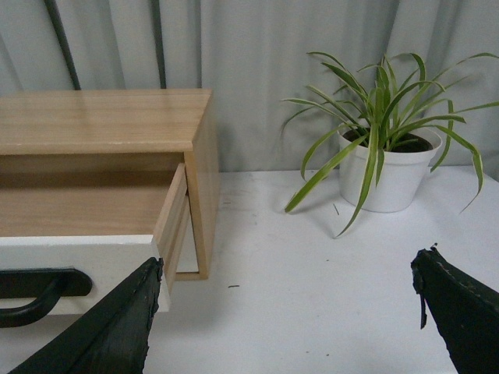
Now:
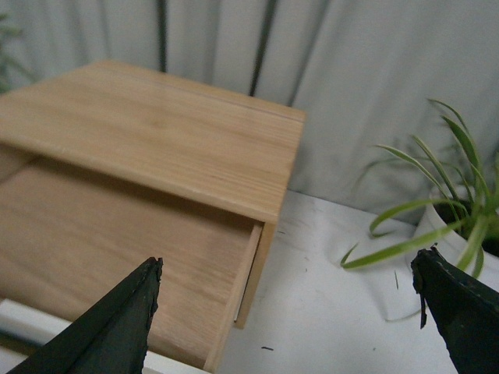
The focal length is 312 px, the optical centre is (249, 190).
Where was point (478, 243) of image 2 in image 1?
[376, 146]
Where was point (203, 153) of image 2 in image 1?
[121, 124]
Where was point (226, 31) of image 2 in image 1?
[123, 39]
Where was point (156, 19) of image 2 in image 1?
[58, 46]
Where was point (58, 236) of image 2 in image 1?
[5, 227]
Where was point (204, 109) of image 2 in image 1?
[119, 102]
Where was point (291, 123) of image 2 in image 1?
[199, 96]
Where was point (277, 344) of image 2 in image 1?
[241, 281]
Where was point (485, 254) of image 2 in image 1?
[385, 153]
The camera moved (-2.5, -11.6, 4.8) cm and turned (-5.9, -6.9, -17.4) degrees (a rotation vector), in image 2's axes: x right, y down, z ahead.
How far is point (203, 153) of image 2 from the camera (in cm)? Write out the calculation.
In image 1: (121, 124)
Lens distortion: small
Without the rotation = (121, 124) rotated by (5.9, 6.9, 17.4) degrees = (189, 63)
Parallax in y = 63 − 153 = -90 px
Pixels from centre = 63 − 190 = -127 px
Depth = (focal length × move down − pixels from centre × move ahead) / parallax = (312 × (-11.6) − (-127) × 4.8) / (-90) = (-3619.2 − (-609.6)) / (-90) = -3009.6 / (-90) = 33.4 cm
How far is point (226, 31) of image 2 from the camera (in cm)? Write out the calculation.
In image 1: (123, 39)
Lens distortion: small
Without the rotation = (123, 39) rotated by (5.9, 6.9, 17.4) degrees = (214, -24)
Parallax in y = -24 − 31 = -55 px
Pixels from centre = -24 − 190 = -214 px
Depth = (focal length × move down − pixels from centre × move ahead) / parallax = (312 × (-11.6) − (-214) × 4.8) / (-55) = (-3619.2 − (-1027.2)) / (-55) = -2592 / (-55) = 47.1 cm
